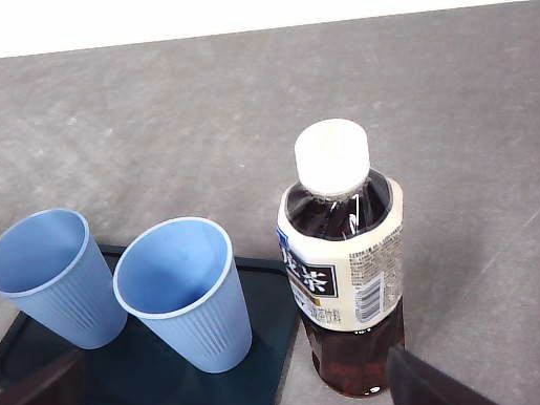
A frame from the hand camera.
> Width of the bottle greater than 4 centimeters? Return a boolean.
True
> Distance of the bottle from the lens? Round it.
21 centimeters.
